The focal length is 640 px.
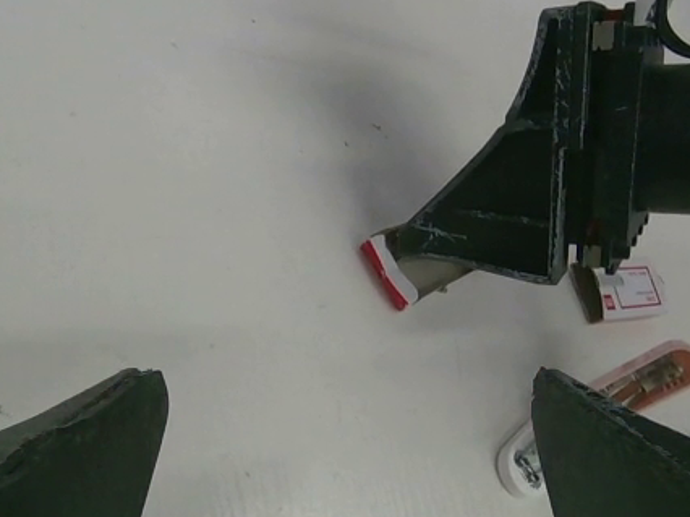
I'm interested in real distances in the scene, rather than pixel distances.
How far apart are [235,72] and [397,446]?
198 mm

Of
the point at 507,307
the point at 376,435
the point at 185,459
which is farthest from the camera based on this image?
the point at 507,307

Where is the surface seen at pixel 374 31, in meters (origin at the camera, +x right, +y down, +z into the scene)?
(0.018, -0.137, 0.398)

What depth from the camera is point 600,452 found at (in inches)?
4.18

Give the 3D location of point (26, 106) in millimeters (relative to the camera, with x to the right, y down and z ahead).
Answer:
(-128, -61, 259)

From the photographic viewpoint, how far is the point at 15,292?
223mm

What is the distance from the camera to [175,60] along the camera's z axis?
1.011 ft

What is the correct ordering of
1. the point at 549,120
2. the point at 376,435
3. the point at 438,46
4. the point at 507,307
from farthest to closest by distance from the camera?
the point at 438,46 > the point at 507,307 > the point at 376,435 > the point at 549,120

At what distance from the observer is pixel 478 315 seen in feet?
1.095

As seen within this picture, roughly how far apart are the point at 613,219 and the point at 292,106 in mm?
171

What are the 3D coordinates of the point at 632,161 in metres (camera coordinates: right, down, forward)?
(0.103, -0.035, 0.230)

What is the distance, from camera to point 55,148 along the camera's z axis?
0.842ft

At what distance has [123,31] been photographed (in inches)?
11.83

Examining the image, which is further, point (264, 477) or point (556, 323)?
point (556, 323)

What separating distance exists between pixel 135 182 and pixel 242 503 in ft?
0.451

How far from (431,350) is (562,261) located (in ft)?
0.270

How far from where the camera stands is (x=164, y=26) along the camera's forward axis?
314mm

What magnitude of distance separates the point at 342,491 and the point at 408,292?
9.9cm

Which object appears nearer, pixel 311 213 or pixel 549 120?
pixel 549 120

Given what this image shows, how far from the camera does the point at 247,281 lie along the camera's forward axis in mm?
273

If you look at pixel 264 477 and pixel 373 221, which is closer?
pixel 264 477

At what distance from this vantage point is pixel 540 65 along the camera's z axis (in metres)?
0.239

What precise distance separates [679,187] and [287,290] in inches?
6.32
